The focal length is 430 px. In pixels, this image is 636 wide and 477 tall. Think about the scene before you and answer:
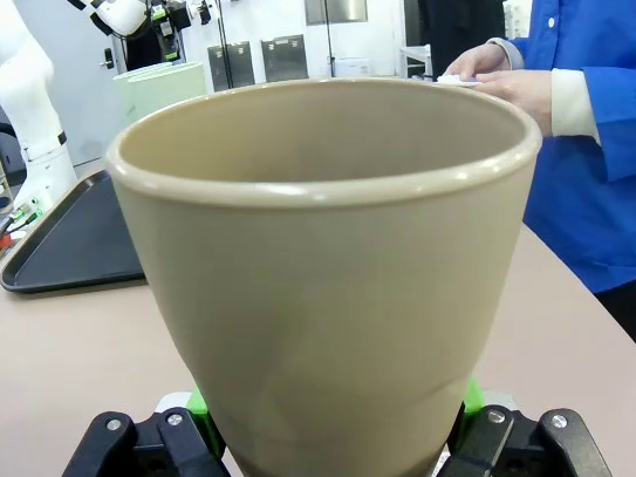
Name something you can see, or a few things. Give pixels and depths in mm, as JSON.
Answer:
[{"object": "brown cup", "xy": [327, 274], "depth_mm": 55}]

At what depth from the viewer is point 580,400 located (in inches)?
7.80

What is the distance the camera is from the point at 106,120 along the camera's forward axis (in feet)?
12.869

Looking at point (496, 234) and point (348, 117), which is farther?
point (348, 117)

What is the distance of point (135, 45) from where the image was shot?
355.2 centimetres

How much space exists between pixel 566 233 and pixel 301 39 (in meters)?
3.912

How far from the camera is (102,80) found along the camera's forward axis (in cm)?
371.1

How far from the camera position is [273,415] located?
0.075 metres

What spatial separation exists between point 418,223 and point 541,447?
70 mm

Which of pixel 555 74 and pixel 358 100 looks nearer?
pixel 358 100

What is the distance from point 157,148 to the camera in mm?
92

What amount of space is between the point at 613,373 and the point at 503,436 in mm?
189

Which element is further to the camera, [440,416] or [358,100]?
[358,100]

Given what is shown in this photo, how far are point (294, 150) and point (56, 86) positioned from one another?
15.333ft

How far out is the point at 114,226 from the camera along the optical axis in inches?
17.97

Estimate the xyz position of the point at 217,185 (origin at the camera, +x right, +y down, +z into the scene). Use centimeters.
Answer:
(-1.3, -0.7, 5.2)

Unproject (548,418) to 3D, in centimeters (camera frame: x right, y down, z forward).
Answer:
(5.5, 4.3, 8.5)

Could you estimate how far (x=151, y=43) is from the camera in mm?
3559
